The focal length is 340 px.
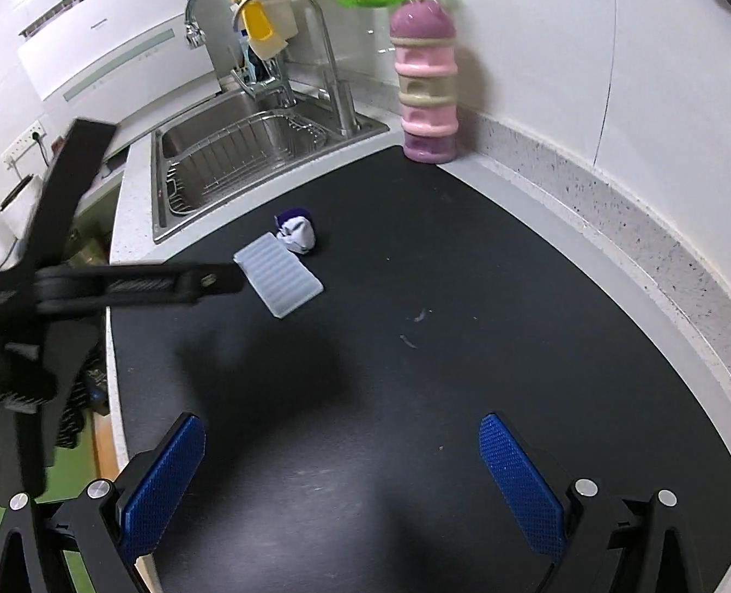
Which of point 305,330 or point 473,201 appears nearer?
point 305,330

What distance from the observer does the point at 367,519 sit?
0.18m

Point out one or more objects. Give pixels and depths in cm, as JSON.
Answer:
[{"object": "wrapper", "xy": [297, 234], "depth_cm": 31.3}, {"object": "tray", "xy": [280, 281], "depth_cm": 30.6}]

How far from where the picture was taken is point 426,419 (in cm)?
21.8

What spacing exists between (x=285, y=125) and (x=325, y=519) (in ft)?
2.31

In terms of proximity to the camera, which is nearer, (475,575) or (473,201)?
(475,575)

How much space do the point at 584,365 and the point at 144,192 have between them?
73.4 cm

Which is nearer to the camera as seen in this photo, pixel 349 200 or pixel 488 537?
pixel 488 537

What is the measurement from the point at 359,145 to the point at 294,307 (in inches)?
12.15

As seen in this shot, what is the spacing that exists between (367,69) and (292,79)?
0.42m

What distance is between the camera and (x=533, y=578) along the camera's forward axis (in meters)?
0.14

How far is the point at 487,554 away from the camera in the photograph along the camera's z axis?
0.502 feet

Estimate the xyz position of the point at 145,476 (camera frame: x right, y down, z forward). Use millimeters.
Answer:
(-57, 46, 64)

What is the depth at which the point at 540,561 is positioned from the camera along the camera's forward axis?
0.14m

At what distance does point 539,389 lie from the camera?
217 mm

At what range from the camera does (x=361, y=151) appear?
0.46 m

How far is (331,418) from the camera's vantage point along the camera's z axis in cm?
22.7

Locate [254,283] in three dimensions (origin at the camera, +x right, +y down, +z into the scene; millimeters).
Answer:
(-107, -14, 311)
